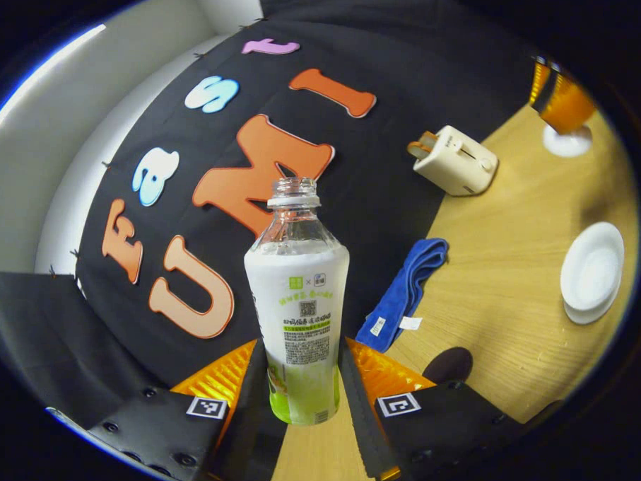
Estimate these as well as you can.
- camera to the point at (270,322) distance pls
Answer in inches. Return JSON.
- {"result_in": 4.2}
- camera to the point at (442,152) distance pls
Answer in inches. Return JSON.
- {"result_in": 16.1}
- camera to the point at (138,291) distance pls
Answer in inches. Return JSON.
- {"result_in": 23.8}
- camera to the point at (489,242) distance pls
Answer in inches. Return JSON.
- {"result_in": 13.3}
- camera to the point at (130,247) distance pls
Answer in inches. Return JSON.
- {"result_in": 24.8}
